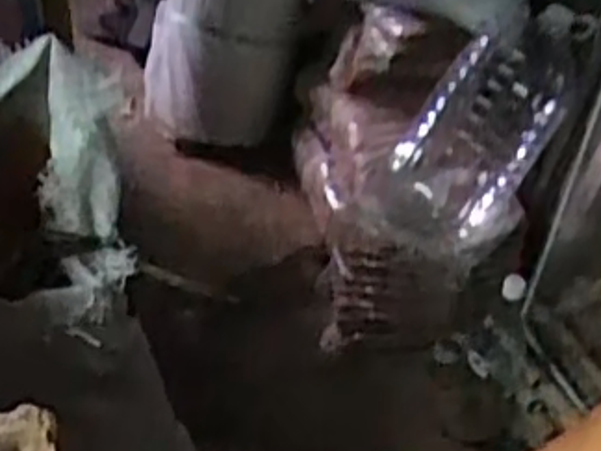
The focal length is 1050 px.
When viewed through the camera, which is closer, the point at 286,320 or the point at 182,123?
the point at 286,320

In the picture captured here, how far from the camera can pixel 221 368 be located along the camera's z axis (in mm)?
1562

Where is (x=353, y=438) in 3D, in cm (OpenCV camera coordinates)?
(7.9, 31.9, 158.0)

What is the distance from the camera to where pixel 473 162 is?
1670mm

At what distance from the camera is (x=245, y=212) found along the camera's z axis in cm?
216.0

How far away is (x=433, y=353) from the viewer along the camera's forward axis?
1633mm

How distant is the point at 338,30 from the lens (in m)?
2.277

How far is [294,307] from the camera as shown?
1.640m

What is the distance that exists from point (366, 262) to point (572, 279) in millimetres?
362

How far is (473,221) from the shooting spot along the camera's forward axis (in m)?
1.654

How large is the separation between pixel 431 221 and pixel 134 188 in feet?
2.353

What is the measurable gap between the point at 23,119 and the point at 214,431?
0.628m

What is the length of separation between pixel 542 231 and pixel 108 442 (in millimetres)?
826

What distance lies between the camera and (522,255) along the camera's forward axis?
1.687m

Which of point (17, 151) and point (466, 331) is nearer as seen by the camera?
point (17, 151)

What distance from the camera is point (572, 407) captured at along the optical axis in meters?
1.674

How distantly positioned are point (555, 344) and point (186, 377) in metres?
0.586

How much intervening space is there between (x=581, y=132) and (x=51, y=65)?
0.889 metres

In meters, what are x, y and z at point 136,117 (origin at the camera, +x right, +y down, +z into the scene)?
(-0.332, -0.218, 2.130)

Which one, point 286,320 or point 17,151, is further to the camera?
point 286,320

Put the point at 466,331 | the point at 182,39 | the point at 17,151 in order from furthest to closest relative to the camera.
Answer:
the point at 182,39
the point at 466,331
the point at 17,151

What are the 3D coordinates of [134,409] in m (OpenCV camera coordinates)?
(-0.182, 0.201, 1.162)

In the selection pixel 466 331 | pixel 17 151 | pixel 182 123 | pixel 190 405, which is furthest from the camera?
pixel 182 123
